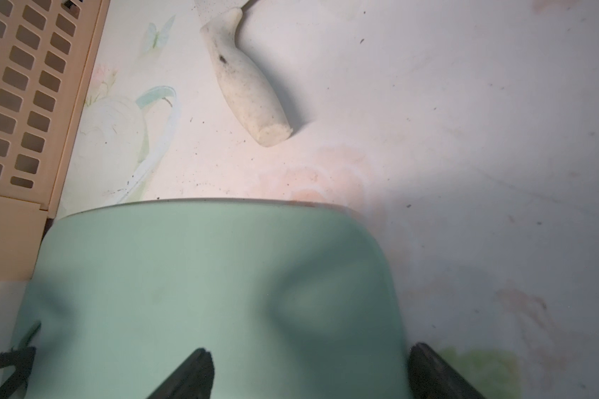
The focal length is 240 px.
How far is the white speckled knife at (247, 90) from where the fingertips are, in cm? Write numbers in words. Twelve centimetres.
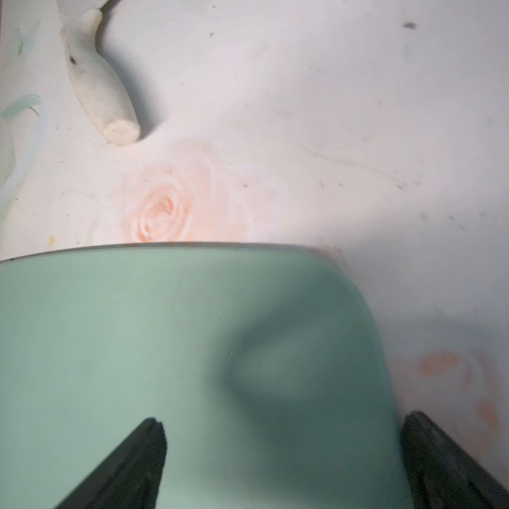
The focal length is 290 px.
How far is the white speckled knife at (99, 89) from where the fingertips are, in cm? Write numbers in words. Eighteen centimetres.
